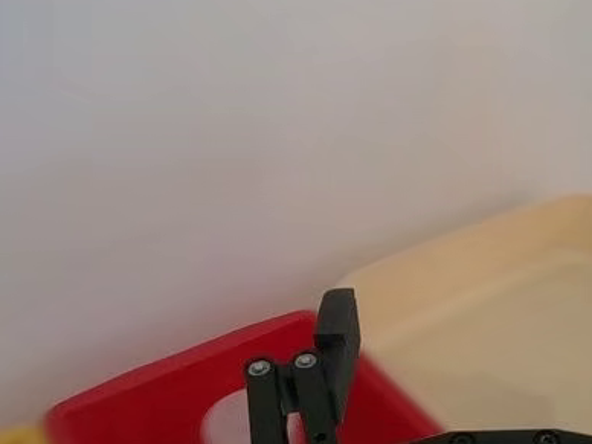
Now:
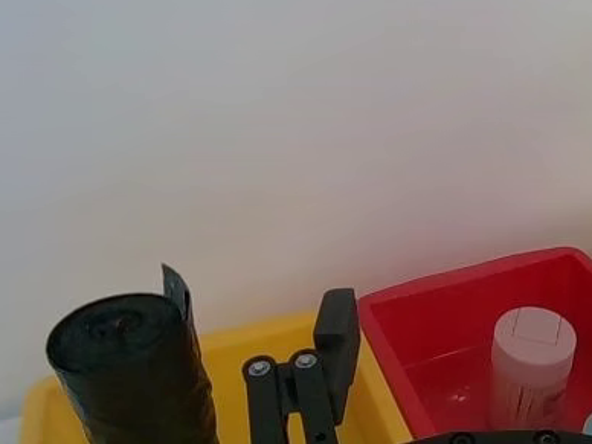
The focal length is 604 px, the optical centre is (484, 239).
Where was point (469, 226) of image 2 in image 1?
[177, 306]
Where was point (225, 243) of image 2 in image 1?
out of view
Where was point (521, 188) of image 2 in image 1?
[233, 257]
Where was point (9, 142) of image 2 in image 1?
out of view
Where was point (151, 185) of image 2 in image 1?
out of view
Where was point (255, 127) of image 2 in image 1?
out of view
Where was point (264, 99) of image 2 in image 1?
out of view
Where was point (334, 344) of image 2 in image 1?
on the gripper
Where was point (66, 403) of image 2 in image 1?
out of view
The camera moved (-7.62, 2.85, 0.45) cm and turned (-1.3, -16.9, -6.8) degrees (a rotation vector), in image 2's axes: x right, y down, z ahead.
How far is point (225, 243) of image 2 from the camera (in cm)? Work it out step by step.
In image 1: out of view, so can't triangulate
Estimated depth ≈ 37.9 cm
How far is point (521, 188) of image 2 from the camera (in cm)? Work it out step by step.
In image 1: (233, 257)
Lens distortion: small
With the camera's turn undone = (233, 257) rotated by (1.3, 16.9, 6.8) degrees = (424, 225)
Disparity in x = 424 − 521 = -97 px
Pixels from centre = 424 − 484 = -60 px
Depth = (focal length × move right − pixels from centre × move ahead) / disparity = (604 × (-7.62) − (-60) × 0.45) / (-97) = (-4602.48 − (-27)) / (-97) = -4575.48 / (-97) = 47.2 cm
